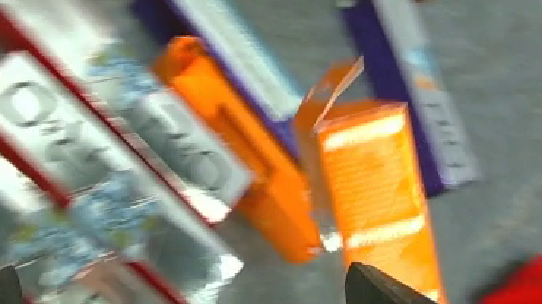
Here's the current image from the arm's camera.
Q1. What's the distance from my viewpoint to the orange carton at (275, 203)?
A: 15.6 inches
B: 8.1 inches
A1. A

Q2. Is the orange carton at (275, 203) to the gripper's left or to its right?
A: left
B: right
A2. B

